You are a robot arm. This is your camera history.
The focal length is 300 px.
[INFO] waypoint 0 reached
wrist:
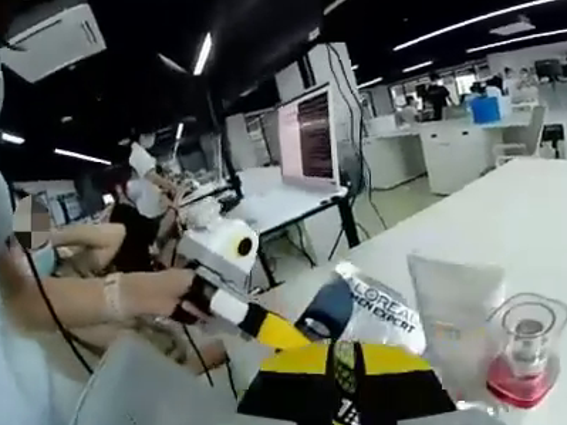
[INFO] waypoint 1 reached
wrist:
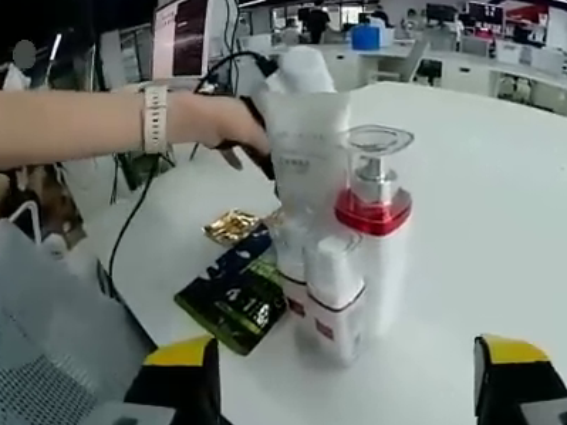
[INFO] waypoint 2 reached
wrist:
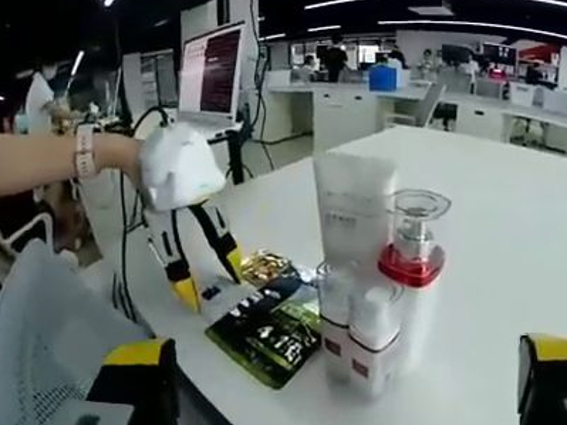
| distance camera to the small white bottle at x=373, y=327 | 6.5 inches. |
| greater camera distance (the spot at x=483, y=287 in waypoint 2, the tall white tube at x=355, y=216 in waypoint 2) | The spot at x=483, y=287 in waypoint 2. |
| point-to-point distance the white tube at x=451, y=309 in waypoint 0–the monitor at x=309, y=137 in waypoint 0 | 24.3 inches. |
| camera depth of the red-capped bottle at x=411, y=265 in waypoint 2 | 6.7 inches. |
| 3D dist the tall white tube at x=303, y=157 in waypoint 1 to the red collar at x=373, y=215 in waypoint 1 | 2.2 inches. |
